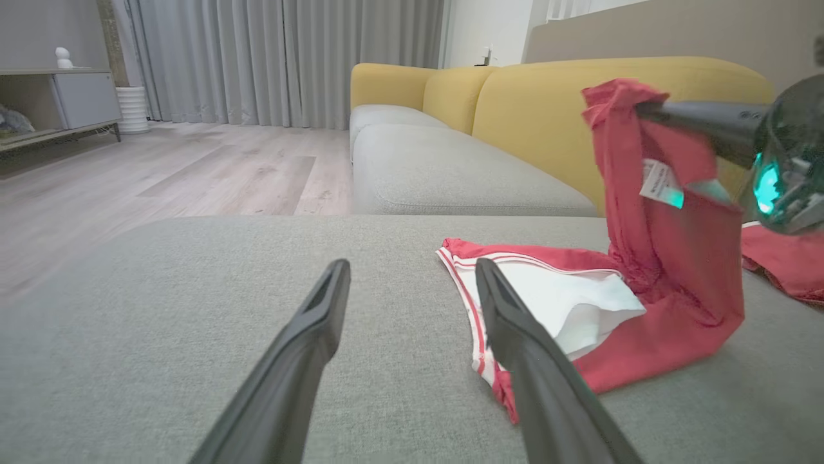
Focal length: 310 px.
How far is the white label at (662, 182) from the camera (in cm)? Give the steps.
Physical size ≈ 2.6 cm
Opposite edges: (656, 200), (668, 166)
Size in pixels = √((668 − 656)² + (200 − 166)²) = 36 px
Distance from the camera = focal length × physical size / size in pixels = 310 × 2.6 / 36 = 22.4 cm
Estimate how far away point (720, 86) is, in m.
0.590
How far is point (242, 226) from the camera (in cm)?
40.8
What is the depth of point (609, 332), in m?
0.237
